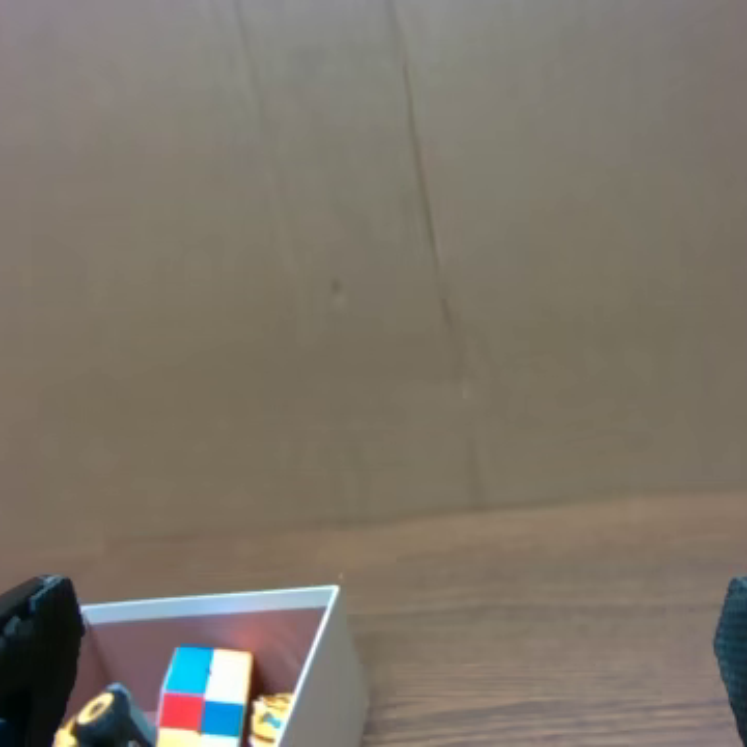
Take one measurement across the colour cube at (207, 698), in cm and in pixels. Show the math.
Real span: about 5.4 cm
Opposite edges: (159, 694), (248, 703)
Span in pixels = sqrt((248 - 159)^2 + (703 - 694)^2) = 89 px
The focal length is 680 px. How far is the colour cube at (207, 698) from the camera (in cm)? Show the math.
Depth = focal length * real span / span in pixels = 680 * 5.4 / 89 = 41.3 cm
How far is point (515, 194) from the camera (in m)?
0.571
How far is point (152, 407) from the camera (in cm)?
71.1
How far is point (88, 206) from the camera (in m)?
0.658
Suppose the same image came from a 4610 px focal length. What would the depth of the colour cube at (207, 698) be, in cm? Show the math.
Depth = focal length * real span / span in pixels = 4610 * 5.4 / 89 = 279.7 cm
